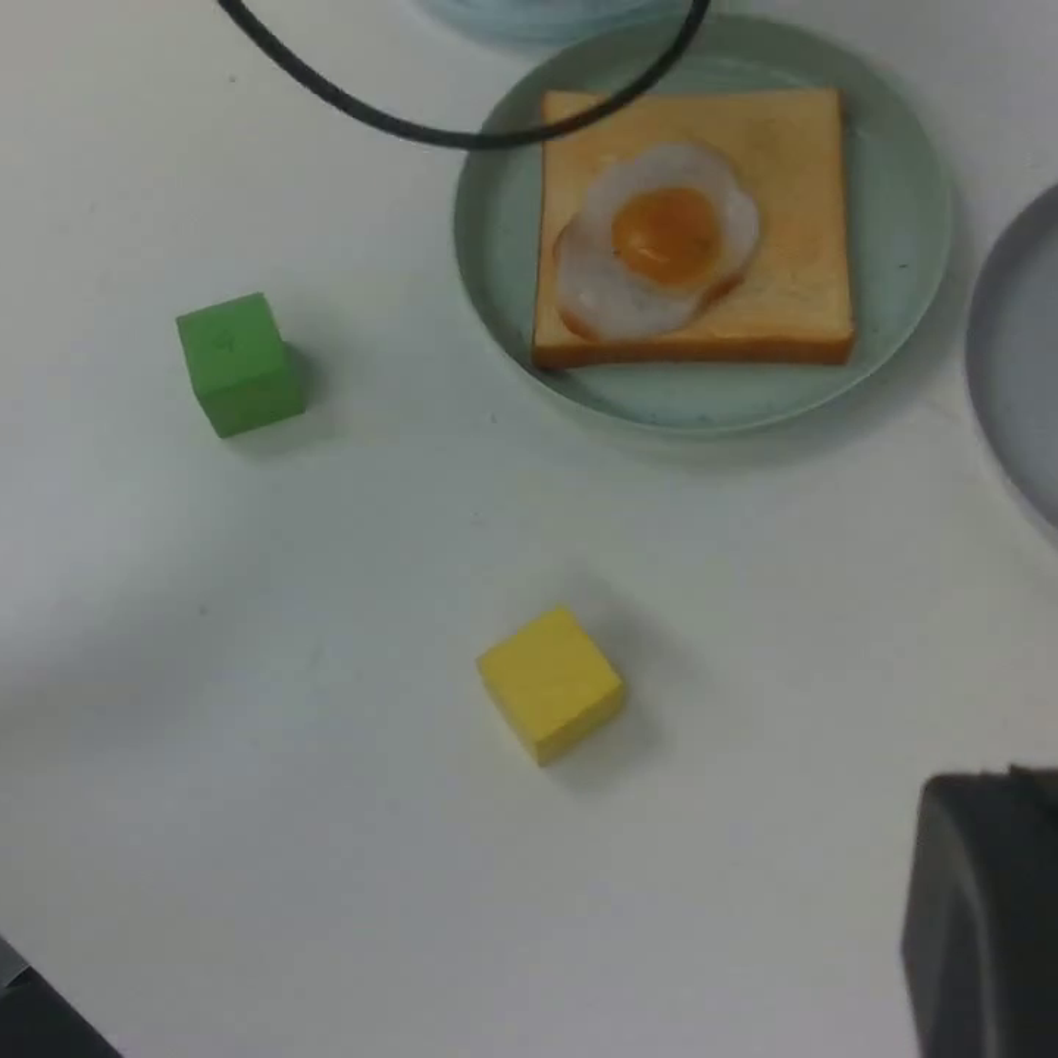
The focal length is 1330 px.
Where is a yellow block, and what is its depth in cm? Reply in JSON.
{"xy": [554, 685], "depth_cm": 42.8}
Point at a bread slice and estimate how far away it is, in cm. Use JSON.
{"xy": [776, 321], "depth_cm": 48.5}
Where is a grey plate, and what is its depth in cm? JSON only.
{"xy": [1044, 340], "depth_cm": 49.0}
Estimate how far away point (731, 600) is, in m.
0.470
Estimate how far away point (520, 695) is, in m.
0.428
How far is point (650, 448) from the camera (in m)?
0.494
